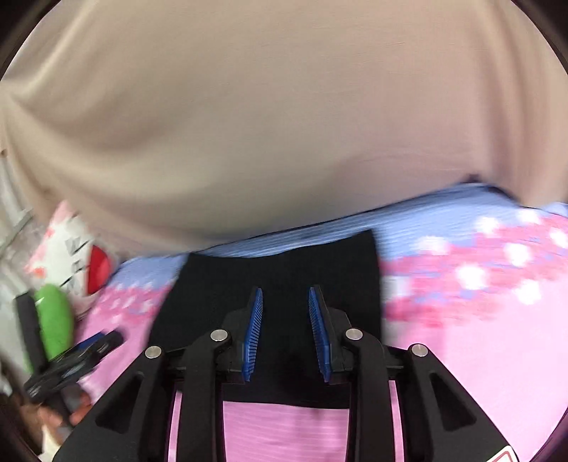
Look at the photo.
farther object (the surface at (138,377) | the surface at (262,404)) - the surface at (262,404)
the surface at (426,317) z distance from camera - 15.4 cm
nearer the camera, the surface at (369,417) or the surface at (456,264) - the surface at (369,417)
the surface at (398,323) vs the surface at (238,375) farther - the surface at (398,323)
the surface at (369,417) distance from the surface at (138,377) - 7.6 cm
